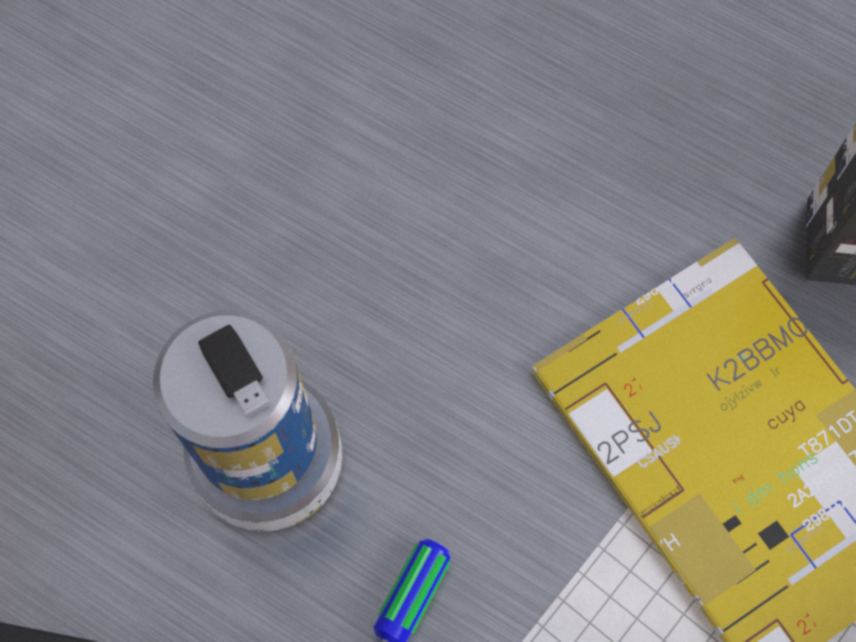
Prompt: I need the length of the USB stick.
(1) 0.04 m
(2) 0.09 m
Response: (1) 0.04 m

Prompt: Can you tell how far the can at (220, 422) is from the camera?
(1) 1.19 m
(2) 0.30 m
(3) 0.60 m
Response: (3) 0.60 m

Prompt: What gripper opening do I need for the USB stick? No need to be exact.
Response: 0.02 m

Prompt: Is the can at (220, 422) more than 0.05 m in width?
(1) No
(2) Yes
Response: (2) Yes

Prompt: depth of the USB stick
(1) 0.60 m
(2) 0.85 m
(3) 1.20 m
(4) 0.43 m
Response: (1) 0.60 m

